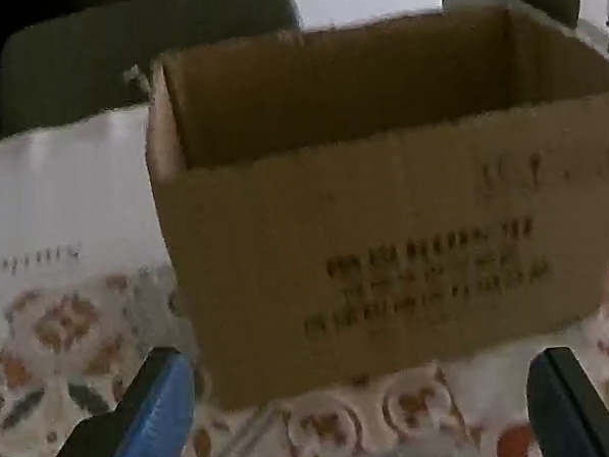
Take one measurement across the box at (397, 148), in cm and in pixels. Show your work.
Actual size: about 20.9 cm
Edges: (376, 20), (432, 363)
Size in pixels = sqrt((432 - 376)^2 + (363 - 20)^2) = 348 px
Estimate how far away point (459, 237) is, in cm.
29.4
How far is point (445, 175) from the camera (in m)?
0.273
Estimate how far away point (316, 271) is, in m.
0.285
